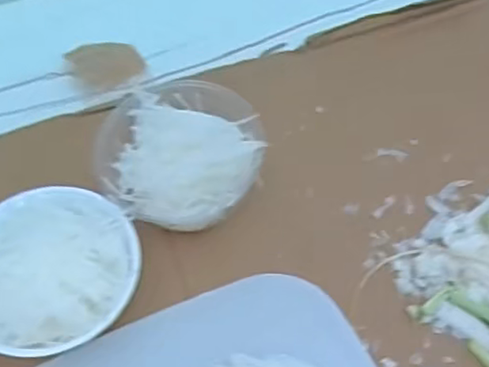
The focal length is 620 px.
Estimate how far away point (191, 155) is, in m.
0.398
